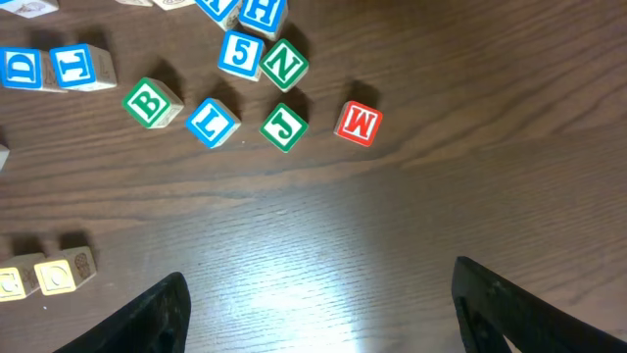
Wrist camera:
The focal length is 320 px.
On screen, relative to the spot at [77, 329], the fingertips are higher.
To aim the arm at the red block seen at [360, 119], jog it 39 mm to the right and 5 mm up.
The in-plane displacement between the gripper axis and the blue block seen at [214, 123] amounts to 79 mm to the left and 2 mm up.
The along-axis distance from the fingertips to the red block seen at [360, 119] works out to 184 mm.
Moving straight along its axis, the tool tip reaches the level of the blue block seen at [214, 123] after 179 mm.
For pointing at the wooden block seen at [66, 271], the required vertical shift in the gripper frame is down.
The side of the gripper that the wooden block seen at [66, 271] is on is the left.
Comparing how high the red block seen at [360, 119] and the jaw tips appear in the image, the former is higher.
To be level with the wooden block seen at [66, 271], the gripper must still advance 142 mm.
